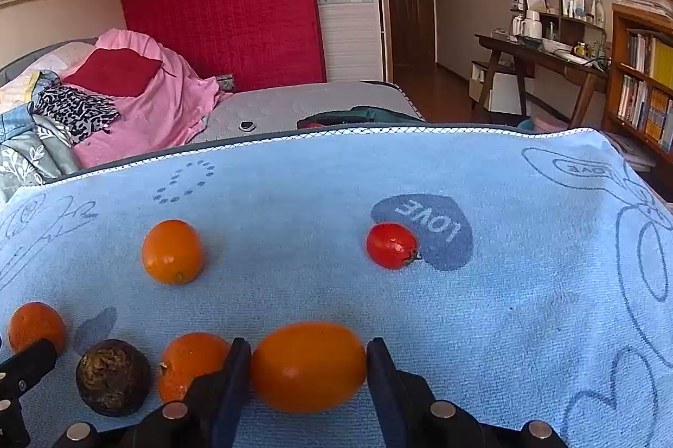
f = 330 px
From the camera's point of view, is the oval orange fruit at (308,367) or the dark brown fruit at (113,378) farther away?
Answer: dark brown fruit
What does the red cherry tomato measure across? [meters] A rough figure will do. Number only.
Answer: 0.03
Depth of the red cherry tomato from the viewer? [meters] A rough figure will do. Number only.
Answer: 0.17
